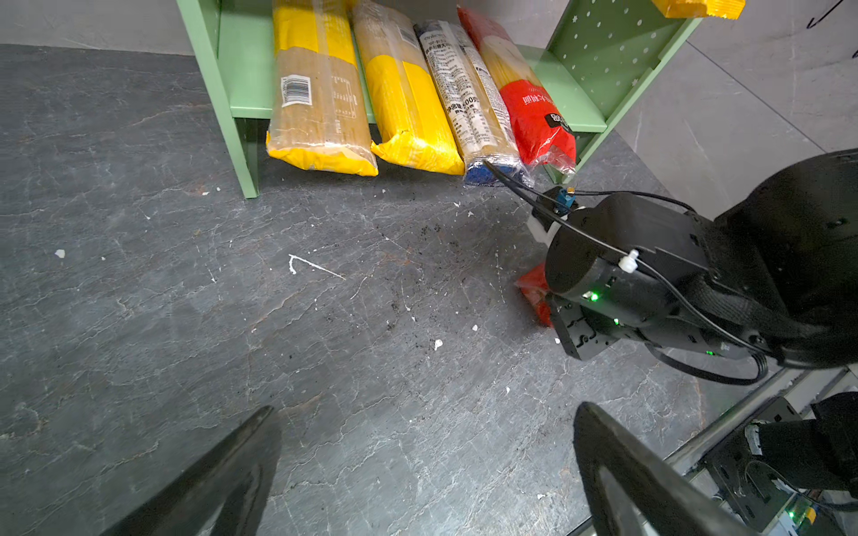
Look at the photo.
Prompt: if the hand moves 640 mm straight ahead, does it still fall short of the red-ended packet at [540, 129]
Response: No.

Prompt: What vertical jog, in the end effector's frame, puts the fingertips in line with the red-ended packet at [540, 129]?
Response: Up: 55 mm.

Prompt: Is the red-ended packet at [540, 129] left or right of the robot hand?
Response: Right.

